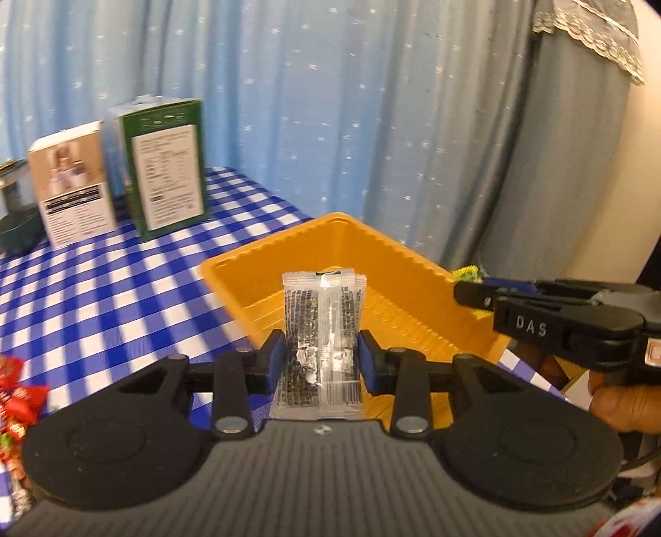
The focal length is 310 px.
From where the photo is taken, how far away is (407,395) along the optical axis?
0.072 meters

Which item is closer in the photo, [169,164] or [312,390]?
[312,390]

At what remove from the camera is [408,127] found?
2.860ft

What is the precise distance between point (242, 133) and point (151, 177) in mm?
411

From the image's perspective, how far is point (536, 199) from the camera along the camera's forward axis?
2.810 feet

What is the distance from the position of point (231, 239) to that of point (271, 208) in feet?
0.396

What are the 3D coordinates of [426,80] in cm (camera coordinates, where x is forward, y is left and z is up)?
(78.6, -31.7, 55.2)

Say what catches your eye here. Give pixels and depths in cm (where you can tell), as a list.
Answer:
- white box (70, 185): 36.3 cm
- green box (165, 181): 40.5 cm
- blue checked tablecloth (103, 288): 33.2 cm
- dark jar (13, 214)
- orange tray (256, 255): 33.5 cm

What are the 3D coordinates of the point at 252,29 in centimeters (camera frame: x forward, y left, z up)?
(57.6, 16.9, 56.1)

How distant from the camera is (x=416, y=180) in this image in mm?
981

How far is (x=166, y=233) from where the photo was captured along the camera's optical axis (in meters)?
0.444

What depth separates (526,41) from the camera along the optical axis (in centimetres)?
70.2

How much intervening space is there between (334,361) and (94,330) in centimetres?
30.5

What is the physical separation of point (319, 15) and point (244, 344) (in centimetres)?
76.6

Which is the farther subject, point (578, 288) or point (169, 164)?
point (169, 164)

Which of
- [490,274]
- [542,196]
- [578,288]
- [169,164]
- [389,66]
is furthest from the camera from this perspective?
[490,274]

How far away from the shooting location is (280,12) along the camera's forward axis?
563 mm

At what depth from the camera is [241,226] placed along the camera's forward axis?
480mm
